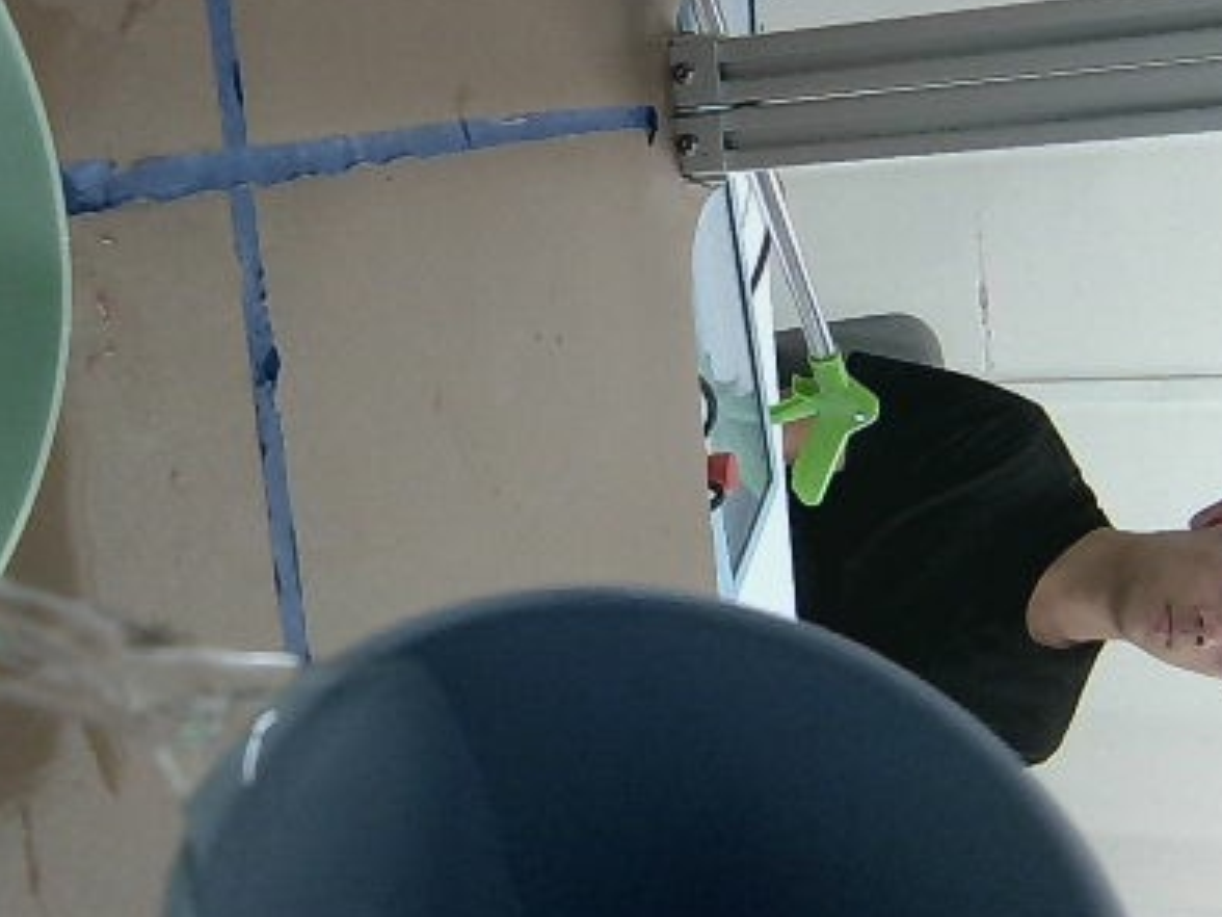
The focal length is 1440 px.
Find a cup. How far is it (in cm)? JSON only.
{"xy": [659, 865], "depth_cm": 17.6}
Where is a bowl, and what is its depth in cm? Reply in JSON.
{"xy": [7, 204], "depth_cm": 20.0}
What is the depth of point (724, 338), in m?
1.066
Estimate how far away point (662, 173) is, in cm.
65.6
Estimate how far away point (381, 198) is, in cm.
39.6
